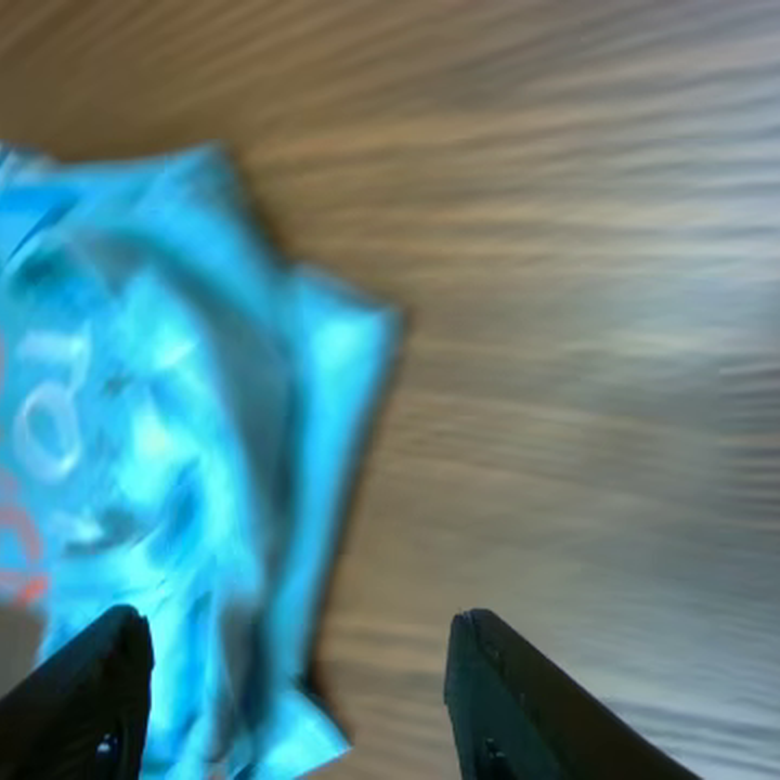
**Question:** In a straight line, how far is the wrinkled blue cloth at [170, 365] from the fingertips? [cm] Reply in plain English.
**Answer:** roughly 13.8 cm

